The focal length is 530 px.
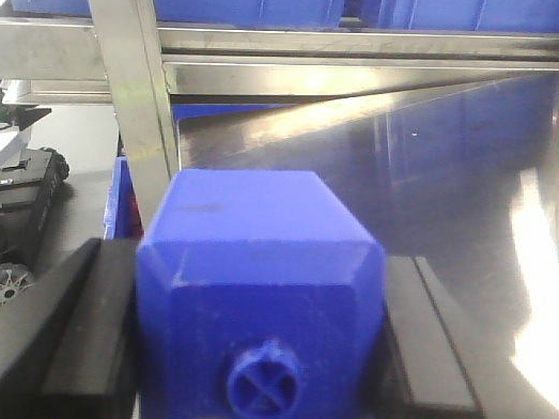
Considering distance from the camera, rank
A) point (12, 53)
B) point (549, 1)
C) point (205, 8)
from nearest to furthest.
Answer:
point (12, 53) → point (205, 8) → point (549, 1)

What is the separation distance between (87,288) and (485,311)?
0.339m

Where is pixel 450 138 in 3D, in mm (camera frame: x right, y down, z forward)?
(183, -77, 577)

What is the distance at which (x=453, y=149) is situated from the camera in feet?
1.835

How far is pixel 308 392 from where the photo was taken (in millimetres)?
84

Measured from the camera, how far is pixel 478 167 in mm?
529

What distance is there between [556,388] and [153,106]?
459mm

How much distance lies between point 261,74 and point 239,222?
56.1 cm

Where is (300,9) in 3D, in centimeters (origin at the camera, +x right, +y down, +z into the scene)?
(2.9, -27.3, 70.4)

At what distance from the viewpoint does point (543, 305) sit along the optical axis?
38.5 cm

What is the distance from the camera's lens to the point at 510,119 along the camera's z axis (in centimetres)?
61.3

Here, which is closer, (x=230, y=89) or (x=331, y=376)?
(x=331, y=376)

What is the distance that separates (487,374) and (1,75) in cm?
64.0

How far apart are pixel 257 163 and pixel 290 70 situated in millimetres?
156

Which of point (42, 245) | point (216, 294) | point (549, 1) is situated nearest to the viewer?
point (216, 294)

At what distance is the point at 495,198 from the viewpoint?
48.6cm

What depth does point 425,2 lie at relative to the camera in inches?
27.16

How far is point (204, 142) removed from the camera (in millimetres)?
580

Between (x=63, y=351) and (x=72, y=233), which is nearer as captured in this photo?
(x=63, y=351)

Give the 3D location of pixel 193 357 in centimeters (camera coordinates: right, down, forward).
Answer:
(-1.3, 2.2, 8.1)

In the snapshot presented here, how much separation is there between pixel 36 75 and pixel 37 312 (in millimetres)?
599

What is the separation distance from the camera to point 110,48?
0.544 m

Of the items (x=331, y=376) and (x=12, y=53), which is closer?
(x=331, y=376)
